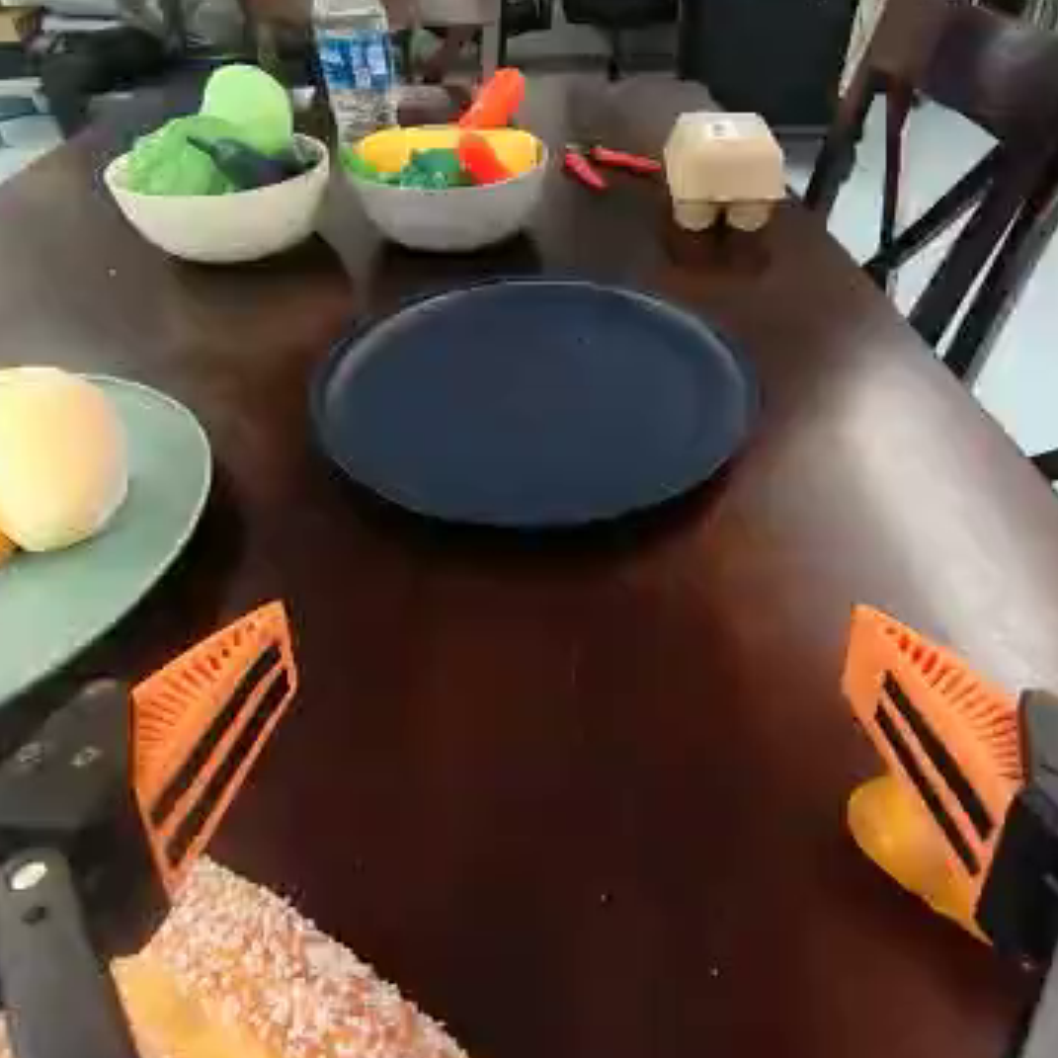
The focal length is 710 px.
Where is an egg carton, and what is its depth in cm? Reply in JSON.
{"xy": [727, 167], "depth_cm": 58.5}
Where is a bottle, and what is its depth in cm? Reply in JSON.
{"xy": [357, 45], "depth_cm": 59.7}
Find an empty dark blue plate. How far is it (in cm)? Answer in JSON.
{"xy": [537, 404], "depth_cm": 41.3}
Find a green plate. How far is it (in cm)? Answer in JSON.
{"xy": [128, 600], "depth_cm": 28.8}
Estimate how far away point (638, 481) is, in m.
0.36
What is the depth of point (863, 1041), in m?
0.19
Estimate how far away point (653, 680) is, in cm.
27.9
